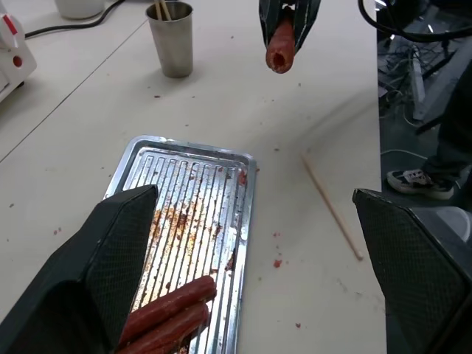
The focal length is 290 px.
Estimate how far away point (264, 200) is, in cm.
29.5
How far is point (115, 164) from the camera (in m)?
0.322
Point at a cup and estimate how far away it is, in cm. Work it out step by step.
Position in the image: (171, 38)
Edges: (153, 39), (191, 38)
Size in pixels = sqrt((191 - 153)^2 + (39 - 38)^2) = 38 px
Actual size ≈ 5.0 cm
Distance from the camera = focal length * actual size / size in pixels = 290 * 5.0 / 38 = 38.2 cm
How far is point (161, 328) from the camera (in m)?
0.202
